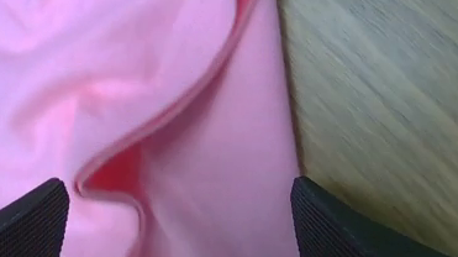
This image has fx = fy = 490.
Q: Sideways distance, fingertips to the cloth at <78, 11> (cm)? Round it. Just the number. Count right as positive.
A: -4
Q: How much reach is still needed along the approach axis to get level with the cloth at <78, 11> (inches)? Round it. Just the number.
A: 4
